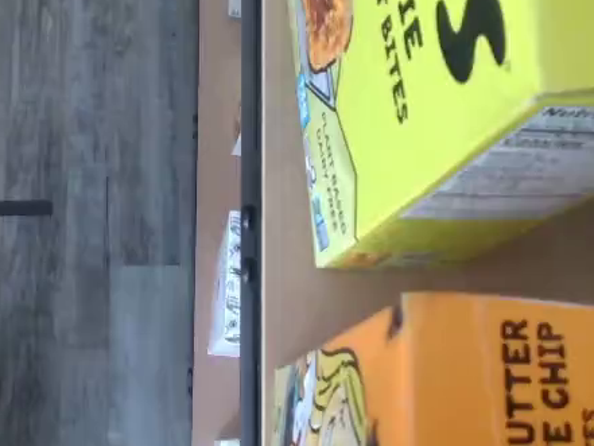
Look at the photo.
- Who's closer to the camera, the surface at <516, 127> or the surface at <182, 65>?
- The surface at <516, 127>.
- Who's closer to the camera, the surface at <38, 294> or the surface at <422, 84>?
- The surface at <422, 84>.
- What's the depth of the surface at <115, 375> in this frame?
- 94.5 cm.
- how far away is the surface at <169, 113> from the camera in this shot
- 103.7 cm.
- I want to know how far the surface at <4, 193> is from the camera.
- 97.9 cm.
